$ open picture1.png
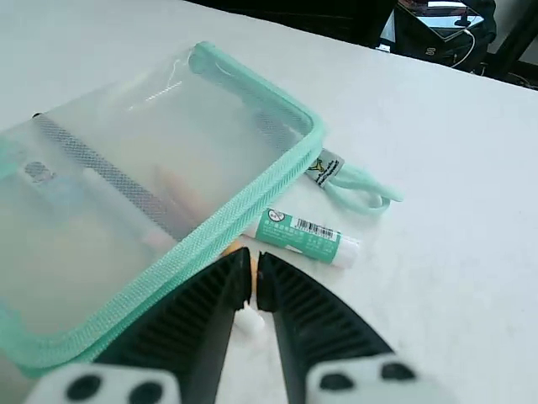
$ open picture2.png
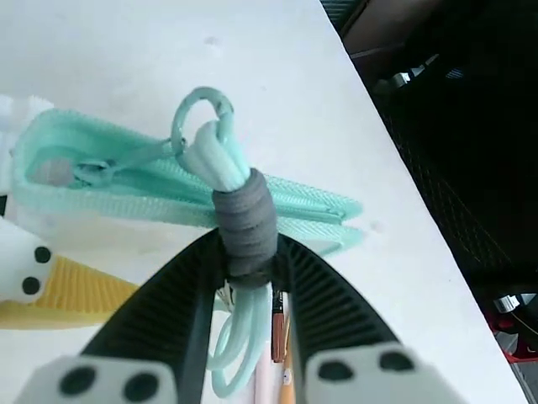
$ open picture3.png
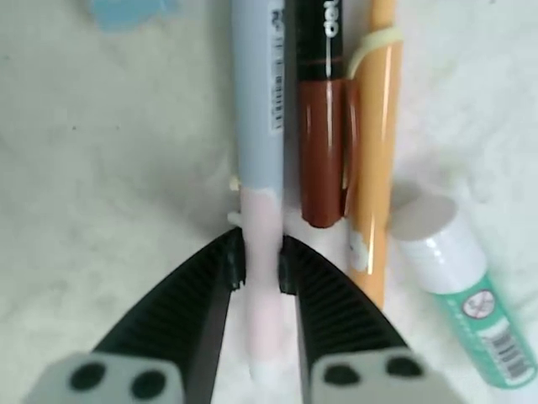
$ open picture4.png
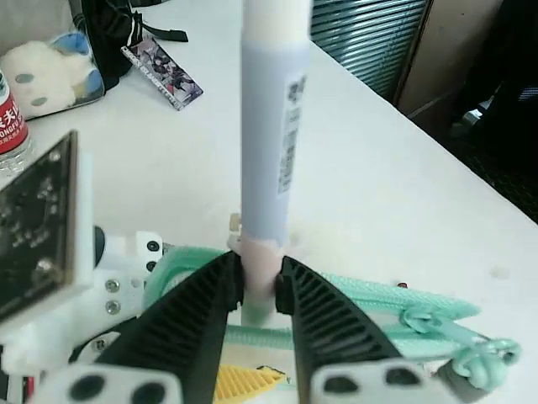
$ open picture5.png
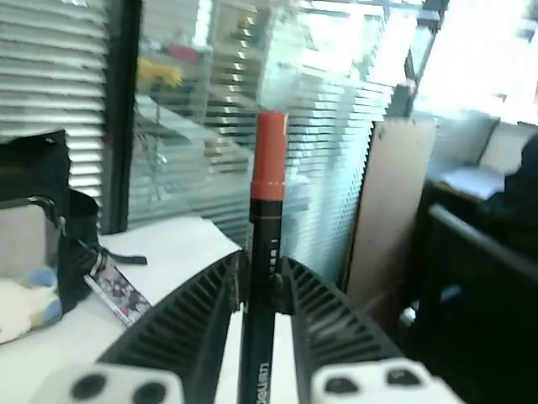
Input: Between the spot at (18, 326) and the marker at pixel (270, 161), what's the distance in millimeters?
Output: It's about 464 millimeters.
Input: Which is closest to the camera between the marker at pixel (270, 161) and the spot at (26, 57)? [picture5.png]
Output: That's the marker at pixel (270, 161).
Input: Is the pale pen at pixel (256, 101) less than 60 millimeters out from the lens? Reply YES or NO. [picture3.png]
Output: NO.
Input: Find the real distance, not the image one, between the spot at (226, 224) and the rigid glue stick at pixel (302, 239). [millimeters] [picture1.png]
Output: About 50 millimeters, straight-line.
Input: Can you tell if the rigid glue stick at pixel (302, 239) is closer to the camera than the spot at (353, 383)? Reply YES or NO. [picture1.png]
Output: NO.
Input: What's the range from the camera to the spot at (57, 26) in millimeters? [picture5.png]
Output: The spot at (57, 26) sits about 549 millimeters away.
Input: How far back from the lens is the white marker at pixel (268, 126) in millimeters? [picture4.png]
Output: Estimated at 98 millimeters.
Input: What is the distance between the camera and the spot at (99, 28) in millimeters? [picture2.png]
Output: 381 millimeters from the camera.
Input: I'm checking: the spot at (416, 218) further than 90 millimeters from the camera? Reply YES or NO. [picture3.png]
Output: YES.
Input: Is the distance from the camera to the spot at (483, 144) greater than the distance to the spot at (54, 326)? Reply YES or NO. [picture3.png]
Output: NO.
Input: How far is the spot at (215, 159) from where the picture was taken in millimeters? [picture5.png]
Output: The depth is 873 millimeters.
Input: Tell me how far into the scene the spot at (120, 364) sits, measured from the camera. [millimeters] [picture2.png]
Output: Around 79 millimeters.
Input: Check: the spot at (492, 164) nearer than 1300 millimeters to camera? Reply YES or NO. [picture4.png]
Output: YES.
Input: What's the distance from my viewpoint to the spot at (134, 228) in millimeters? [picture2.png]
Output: Roughly 324 millimeters.
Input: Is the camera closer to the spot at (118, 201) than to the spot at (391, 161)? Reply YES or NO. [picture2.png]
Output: YES.
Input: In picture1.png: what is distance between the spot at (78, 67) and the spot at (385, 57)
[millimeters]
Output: roughly 311 millimeters
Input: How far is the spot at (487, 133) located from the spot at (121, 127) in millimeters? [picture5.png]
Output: Just about 2078 millimeters.
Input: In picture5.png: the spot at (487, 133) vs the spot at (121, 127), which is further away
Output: The spot at (487, 133), by depth.
